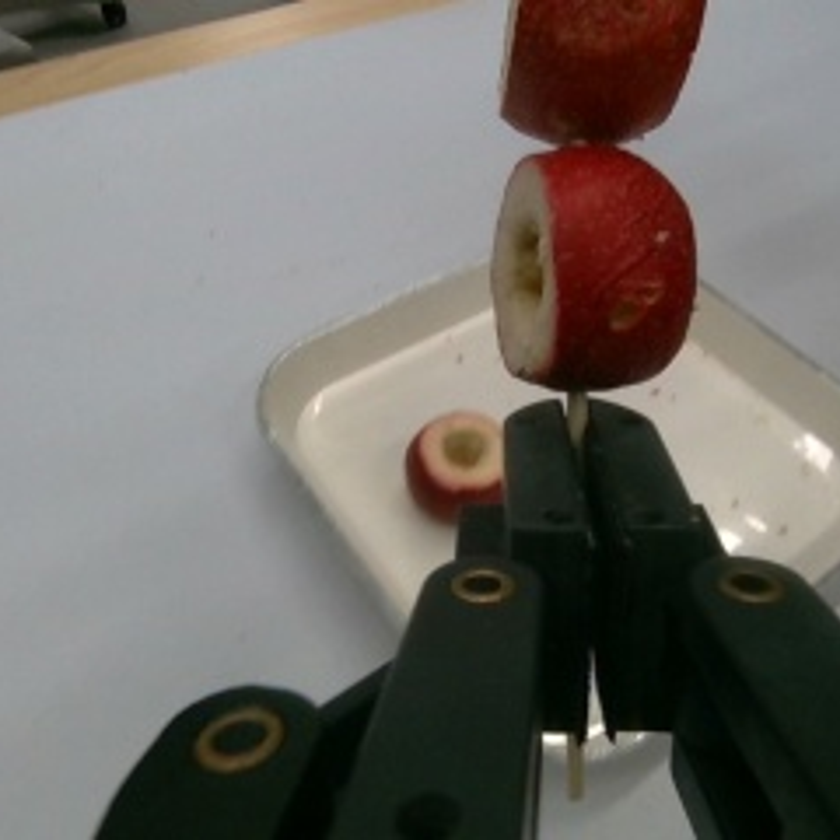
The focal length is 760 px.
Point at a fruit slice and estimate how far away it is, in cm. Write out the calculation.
Pixel: (593, 239)
Edges: (593, 148), (593, 386)
Apparent size = 386 - 148 = 238 px
True size ≈ 2.3 cm
Distance = focal length * true size / apparent size = 760 * 2.3 / 238 = 7.3 cm
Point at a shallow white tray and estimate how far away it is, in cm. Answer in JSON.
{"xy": [789, 456], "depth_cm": 23.3}
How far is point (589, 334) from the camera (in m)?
0.072
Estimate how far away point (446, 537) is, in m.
0.210
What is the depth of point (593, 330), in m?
0.072
